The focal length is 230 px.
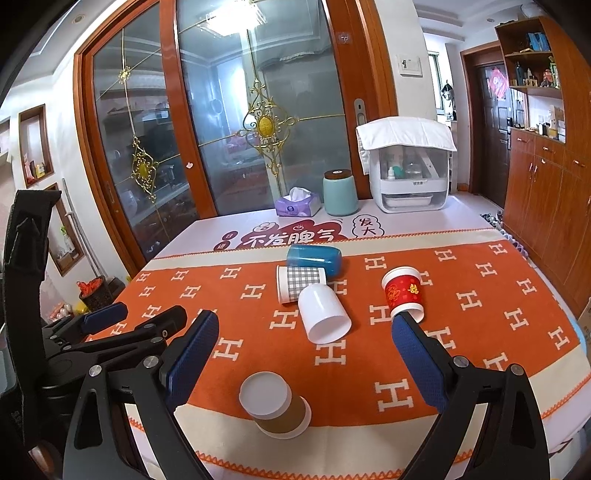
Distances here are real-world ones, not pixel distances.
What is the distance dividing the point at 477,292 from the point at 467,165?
3455mm

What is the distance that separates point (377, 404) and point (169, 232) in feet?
5.003

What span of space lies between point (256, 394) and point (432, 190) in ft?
2.401

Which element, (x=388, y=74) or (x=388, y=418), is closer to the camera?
(x=388, y=418)

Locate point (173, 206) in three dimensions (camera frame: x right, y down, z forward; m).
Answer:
(-0.815, -0.292, 1.208)

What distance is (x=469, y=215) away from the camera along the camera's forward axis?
625 millimetres

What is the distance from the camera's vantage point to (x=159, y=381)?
61mm

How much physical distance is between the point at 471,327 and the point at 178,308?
1.391 feet

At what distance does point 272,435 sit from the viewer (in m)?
0.227

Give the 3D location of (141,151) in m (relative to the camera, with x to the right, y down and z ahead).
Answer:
(-0.867, -0.540, 0.875)

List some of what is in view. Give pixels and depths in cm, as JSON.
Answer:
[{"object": "white cup", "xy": [323, 312], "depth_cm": 33.2}, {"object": "grey checked cup", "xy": [299, 282], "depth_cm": 41.0}, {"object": "red cup", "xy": [402, 291], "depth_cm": 33.7}, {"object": "blue cup", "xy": [314, 258], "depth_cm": 46.8}, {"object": "brown paper cup", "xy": [275, 406], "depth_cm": 19.4}]

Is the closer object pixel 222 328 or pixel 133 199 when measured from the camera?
pixel 222 328

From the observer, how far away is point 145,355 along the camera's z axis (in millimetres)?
92

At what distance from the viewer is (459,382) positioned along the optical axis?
58 mm

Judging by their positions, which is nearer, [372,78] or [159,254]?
[372,78]

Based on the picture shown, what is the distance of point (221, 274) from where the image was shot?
571 mm

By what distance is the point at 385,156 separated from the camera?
2.047ft

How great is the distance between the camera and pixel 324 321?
32.4 centimetres
